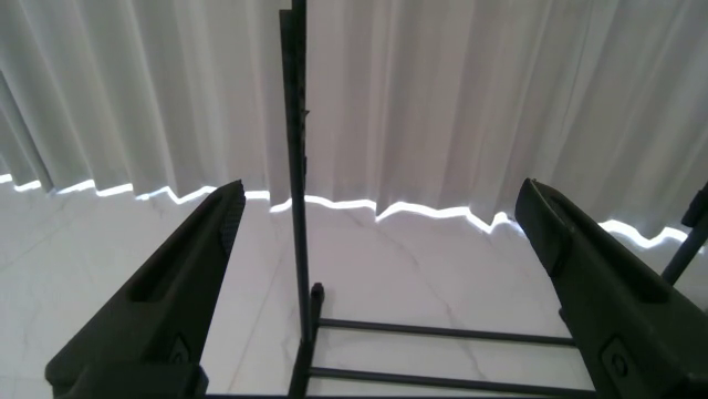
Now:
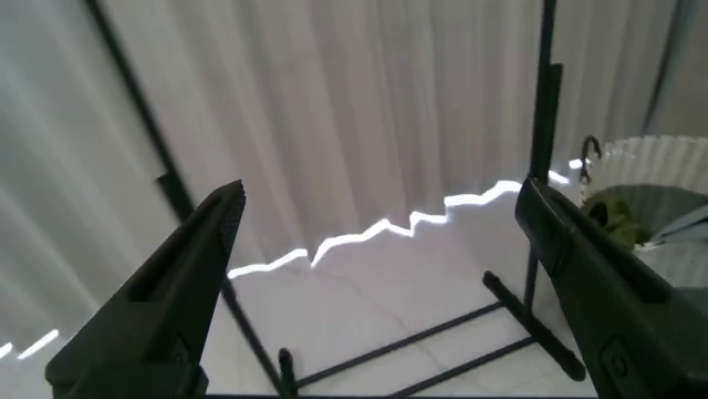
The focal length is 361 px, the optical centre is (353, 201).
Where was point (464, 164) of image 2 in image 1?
[582, 182]
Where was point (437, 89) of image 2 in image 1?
[591, 82]
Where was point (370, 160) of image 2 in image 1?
[480, 136]
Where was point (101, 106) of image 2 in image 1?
out of view
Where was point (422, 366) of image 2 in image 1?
[457, 364]
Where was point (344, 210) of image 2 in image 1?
[430, 179]
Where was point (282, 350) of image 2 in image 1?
[317, 285]
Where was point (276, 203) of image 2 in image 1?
[365, 144]
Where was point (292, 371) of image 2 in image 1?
[320, 308]
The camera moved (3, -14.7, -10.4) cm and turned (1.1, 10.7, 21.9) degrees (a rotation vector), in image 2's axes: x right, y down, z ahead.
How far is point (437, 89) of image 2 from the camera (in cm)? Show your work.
Same point in image 1: (591, 82)
Lens distortion: small
Corrected for the turn = (591, 82) rotated by (-1.1, -10.7, -21.9) degrees = (452, 38)
Disparity in y = 38 − 89 = -51 px
Pixels from centre = 38 − 201 = -163 px
Depth = (focal length × move down − pixels from centre × move ahead) / disparity = (361 × (-14.7) − (-163) × (-10.4)) / (-51) = (-5306.7 − 1695.2) / (-51) = -7001.9 / (-51) = 137.3 cm
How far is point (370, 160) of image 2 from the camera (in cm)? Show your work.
Same point in image 1: (480, 136)
Lens distortion: small
Corrected for the turn = (480, 136) rotated by (-1.1, -10.7, -21.9) degrees = (379, 117)
Disparity in y = 117 − 160 = -43 px
Pixels from centre = 117 − 201 = -84 px
Depth = (focal length × move down − pixels from centre × move ahead) / disparity = (361 × (-14.7) − (-84) × (-10.4)) / (-43) = (-5306.7 − 873.6) / (-43) = -6180.3 / (-43) = 143.7 cm
